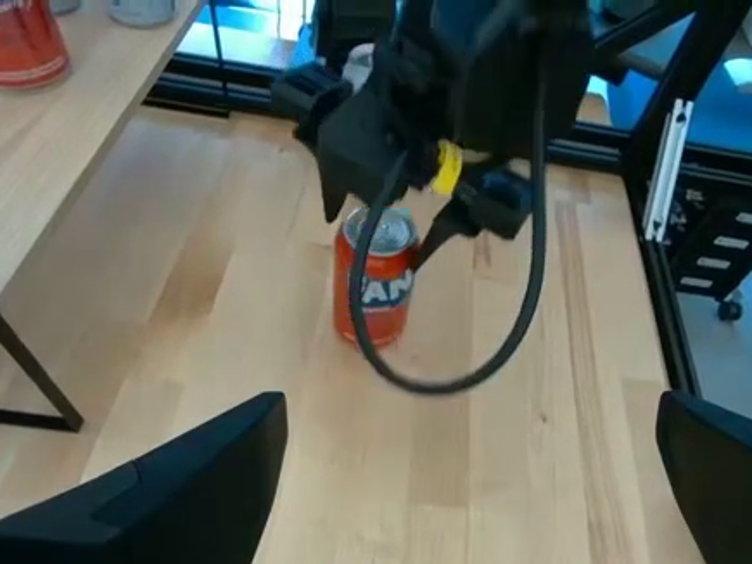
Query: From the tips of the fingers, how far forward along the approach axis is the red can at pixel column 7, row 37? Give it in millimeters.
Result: I'd say 324 mm.
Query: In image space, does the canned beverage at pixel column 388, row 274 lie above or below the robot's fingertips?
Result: In the 2D image, the canned beverage at pixel column 388, row 274 is above the robot's fingertips.
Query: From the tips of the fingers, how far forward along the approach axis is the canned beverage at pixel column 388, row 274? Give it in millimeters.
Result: I'd say 295 mm.
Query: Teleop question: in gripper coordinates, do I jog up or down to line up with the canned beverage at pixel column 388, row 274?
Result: Shift down.
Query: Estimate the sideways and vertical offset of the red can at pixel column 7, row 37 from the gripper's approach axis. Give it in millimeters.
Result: The gripper should go 290 mm left and 106 mm up.
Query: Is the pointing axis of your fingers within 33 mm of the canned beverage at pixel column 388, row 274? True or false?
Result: False.
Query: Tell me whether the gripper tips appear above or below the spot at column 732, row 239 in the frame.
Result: The gripper tips appear below the spot at column 732, row 239 in the frame.
